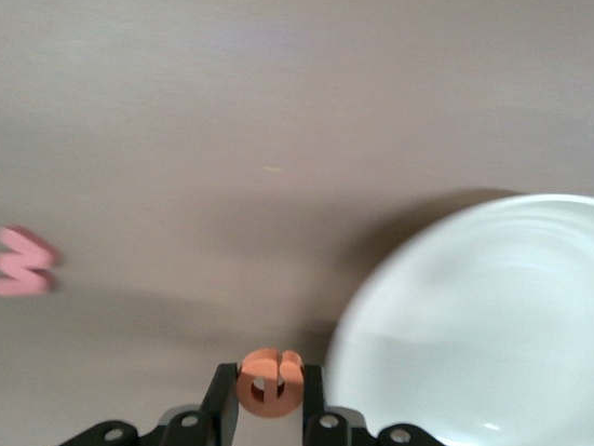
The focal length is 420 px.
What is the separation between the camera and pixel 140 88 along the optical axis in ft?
0.636

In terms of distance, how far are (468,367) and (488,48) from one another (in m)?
0.164

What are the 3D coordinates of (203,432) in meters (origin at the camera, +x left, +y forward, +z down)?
(0.026, 0.112, 0.057)

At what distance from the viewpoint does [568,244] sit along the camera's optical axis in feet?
0.682

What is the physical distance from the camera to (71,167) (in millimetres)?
200

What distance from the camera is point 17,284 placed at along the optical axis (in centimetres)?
20.3

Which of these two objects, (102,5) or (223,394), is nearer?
(223,394)

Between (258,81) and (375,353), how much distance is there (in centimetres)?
14.7

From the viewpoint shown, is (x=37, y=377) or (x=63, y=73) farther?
(x=37, y=377)

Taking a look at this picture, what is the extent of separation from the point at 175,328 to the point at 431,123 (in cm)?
16.7

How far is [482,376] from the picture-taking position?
0.227m

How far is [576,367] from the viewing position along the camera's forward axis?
0.229 metres

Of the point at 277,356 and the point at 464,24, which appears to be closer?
the point at 277,356

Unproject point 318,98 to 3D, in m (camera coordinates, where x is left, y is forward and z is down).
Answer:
(-0.010, 0.198, -0.058)

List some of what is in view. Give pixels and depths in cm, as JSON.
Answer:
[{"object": "beige plate", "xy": [513, 324], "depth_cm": 22.1}]

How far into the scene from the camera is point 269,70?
0.640 ft

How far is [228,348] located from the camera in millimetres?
223

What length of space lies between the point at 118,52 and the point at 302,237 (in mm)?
120
